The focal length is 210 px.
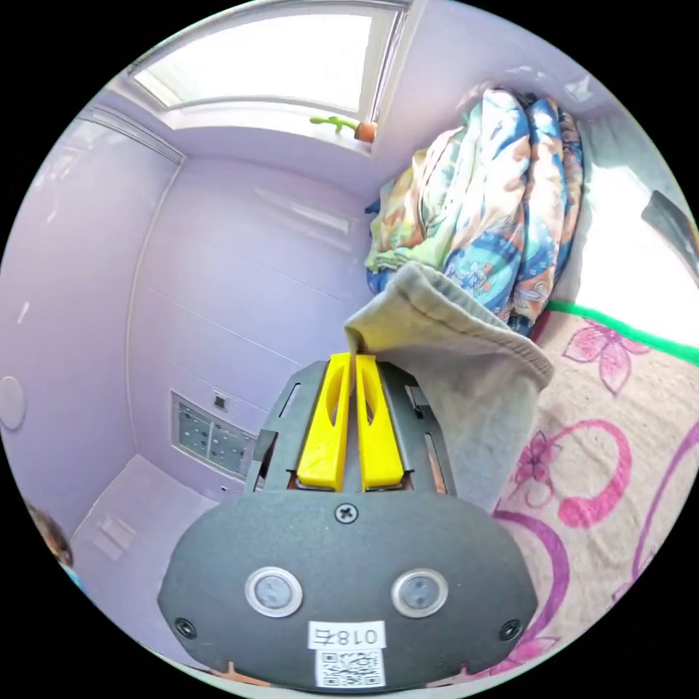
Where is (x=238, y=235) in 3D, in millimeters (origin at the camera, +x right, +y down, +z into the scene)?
(-765, -843, 1170)

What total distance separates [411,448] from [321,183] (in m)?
1.589

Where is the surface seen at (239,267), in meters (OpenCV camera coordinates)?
(-0.755, -0.616, 1.233)

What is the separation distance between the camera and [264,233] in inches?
46.48

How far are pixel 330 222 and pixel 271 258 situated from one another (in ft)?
1.481

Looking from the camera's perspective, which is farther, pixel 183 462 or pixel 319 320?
pixel 183 462

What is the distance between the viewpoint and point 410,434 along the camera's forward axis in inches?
2.81

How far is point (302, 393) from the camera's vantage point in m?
0.089

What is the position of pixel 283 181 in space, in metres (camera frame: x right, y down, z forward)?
(-0.448, -1.209, 1.077)

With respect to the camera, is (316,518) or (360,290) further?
(360,290)

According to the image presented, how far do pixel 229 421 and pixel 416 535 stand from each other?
193.0 cm

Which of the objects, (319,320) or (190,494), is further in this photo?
(190,494)

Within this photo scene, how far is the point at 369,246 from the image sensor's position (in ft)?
4.035

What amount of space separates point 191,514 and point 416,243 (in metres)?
3.268

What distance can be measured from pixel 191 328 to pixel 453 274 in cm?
173.9

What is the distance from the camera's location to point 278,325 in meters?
1.353

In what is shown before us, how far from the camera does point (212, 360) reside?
1409 millimetres

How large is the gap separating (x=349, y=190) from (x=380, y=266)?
2.558 feet

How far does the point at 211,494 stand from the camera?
6.218 feet

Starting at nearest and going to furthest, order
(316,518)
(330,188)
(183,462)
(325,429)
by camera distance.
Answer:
1. (316,518)
2. (325,429)
3. (330,188)
4. (183,462)

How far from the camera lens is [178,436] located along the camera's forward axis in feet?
5.396

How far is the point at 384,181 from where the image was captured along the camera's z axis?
84.6 centimetres

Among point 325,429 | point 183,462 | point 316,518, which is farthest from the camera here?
point 183,462
